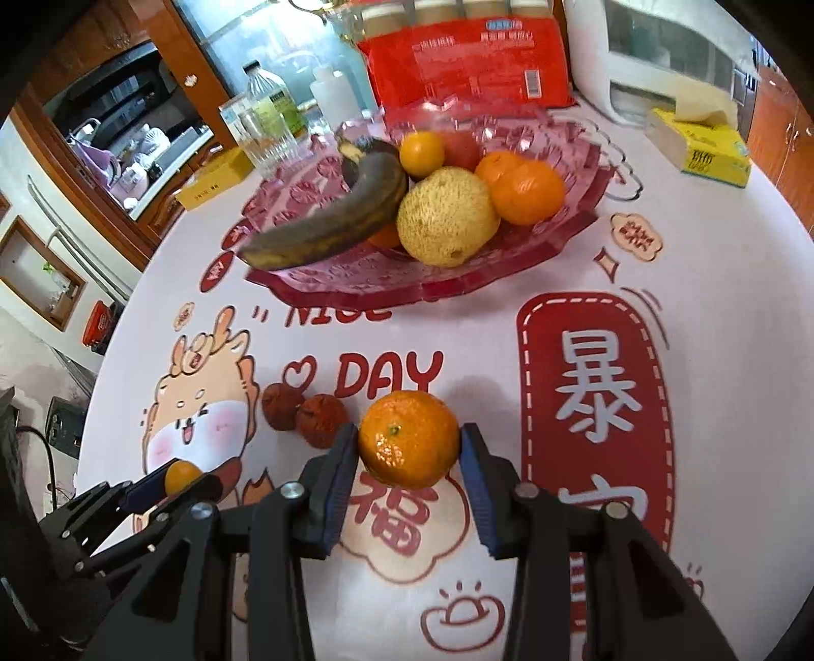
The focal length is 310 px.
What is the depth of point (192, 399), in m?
0.23
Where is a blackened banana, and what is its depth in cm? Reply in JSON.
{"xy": [335, 218], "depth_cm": 16.2}
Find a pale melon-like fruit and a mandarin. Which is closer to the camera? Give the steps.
Pale melon-like fruit: pixel (448, 218), depth ≈ 16.5 cm
Mandarin: pixel (409, 438), depth ≈ 10.4 cm
Depths: 10.4 < 16.5
Answer: mandarin
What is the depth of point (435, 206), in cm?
16.4
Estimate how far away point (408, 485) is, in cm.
10.5
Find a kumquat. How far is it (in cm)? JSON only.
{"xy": [182, 475], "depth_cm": 13.9}
